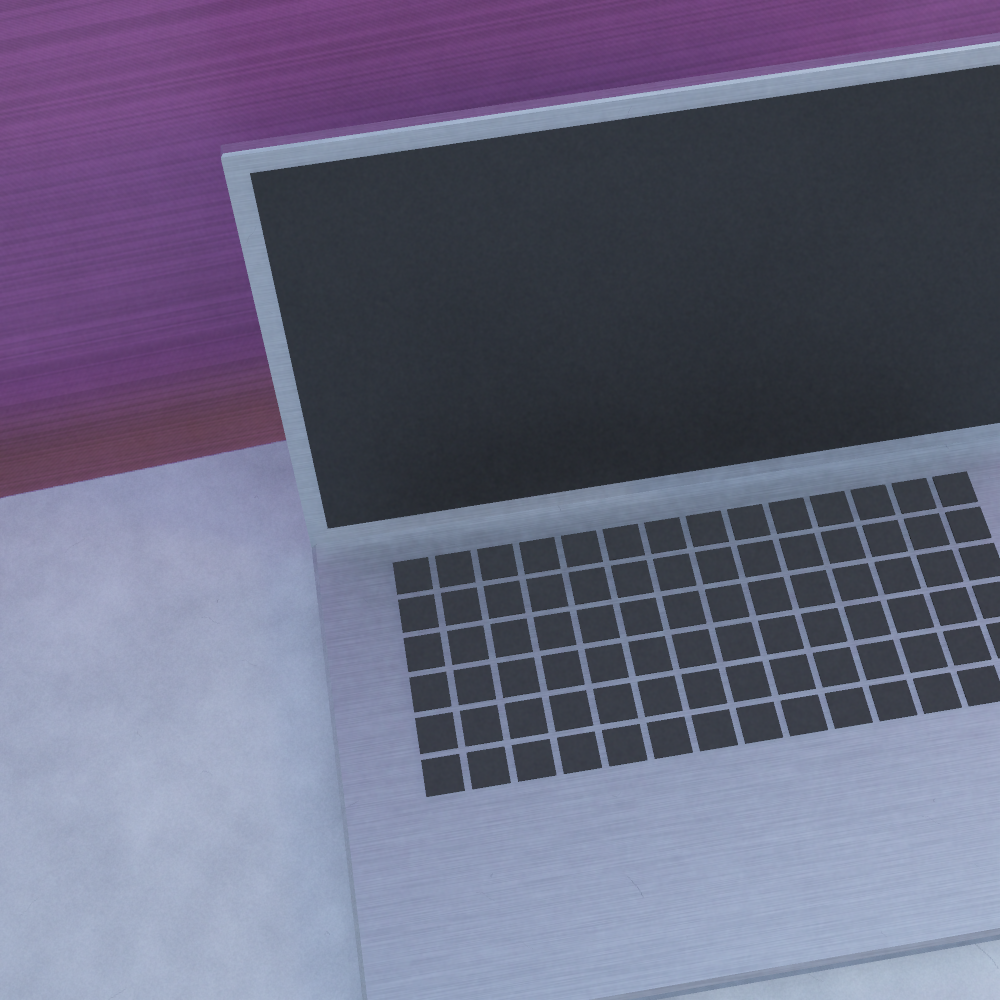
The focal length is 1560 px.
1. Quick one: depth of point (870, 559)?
Approx. 68.9 centimetres.
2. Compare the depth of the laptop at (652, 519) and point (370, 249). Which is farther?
The laptop at (652, 519).
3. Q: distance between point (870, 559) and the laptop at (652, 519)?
Approx. 9.7 centimetres.
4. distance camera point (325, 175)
Approx. 57.1 centimetres.
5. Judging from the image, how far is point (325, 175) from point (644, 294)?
Approx. 14.1 centimetres.
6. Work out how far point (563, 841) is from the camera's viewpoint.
Approx. 62.7 centimetres.
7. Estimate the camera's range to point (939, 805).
Approx. 62.9 centimetres.
